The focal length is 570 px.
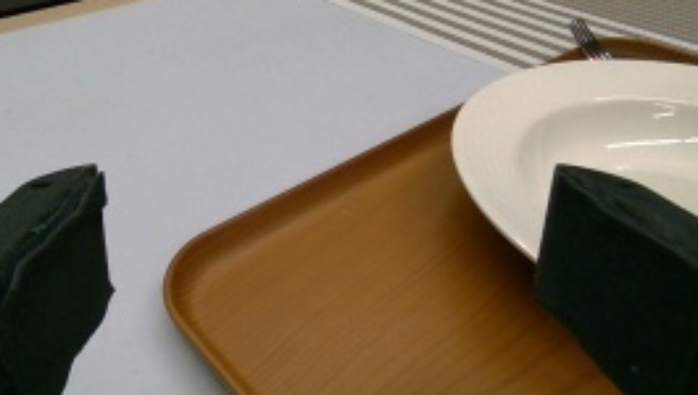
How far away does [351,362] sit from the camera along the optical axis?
20.2 centimetres

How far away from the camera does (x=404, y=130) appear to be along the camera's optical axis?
33.5 cm

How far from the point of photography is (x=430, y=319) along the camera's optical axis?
21.9 centimetres

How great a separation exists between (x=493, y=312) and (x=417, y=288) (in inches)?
1.16

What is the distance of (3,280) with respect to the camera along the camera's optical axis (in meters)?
0.07

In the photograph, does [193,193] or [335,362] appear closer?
[335,362]

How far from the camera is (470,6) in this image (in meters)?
0.50

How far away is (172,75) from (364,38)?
0.15 meters

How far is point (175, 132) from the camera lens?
0.32 metres

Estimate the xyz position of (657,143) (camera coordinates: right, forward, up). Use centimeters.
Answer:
(15.4, 30.7, 2.7)

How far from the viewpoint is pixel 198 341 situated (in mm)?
194

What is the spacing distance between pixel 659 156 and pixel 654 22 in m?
0.23

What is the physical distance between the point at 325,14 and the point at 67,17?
0.22m

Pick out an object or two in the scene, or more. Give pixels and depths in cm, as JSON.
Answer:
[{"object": "plate", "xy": [678, 146], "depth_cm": 30.6}]

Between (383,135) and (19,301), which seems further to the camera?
(383,135)

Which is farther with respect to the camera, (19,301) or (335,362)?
(335,362)

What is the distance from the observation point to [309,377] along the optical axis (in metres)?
0.20

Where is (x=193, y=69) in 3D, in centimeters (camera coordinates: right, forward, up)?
(-10.8, 38.6, 8.8)
